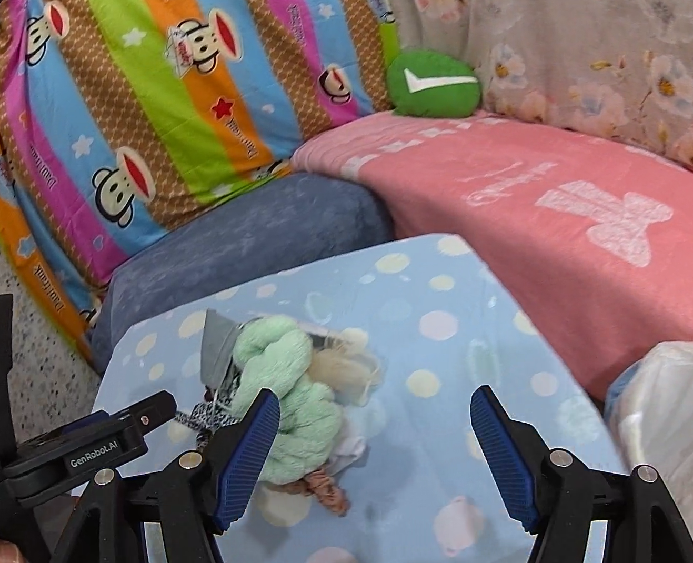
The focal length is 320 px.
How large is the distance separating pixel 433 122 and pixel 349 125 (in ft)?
0.944

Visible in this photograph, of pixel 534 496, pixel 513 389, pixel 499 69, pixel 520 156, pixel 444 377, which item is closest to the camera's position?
pixel 534 496

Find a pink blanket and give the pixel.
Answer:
(584,211)

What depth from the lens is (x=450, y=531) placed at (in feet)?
0.630

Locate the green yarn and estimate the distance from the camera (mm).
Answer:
(294,395), 241 mm

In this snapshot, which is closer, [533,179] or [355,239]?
[533,179]

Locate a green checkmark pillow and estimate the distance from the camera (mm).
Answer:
[434, 84], 1016 mm

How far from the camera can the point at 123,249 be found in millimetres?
814

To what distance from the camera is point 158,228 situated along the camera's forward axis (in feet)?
2.846

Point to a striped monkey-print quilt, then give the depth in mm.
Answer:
[137,90], 622 mm

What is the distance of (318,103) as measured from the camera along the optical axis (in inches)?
38.55

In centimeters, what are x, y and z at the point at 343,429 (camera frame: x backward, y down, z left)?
(-25.2, 12.3, 0.4)

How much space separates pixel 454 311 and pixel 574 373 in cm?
24.6

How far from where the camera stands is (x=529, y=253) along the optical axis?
42.4cm

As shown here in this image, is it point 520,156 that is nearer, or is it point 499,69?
point 520,156

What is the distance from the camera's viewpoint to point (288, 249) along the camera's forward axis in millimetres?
713

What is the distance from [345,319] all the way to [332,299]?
0.157 feet

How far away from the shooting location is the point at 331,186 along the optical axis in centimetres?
84.9

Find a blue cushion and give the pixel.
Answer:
(247, 232)

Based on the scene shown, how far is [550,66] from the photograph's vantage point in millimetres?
708

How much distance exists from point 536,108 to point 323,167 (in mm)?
764

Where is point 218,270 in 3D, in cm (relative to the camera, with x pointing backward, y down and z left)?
(-65.1, -2.7, 26.9)
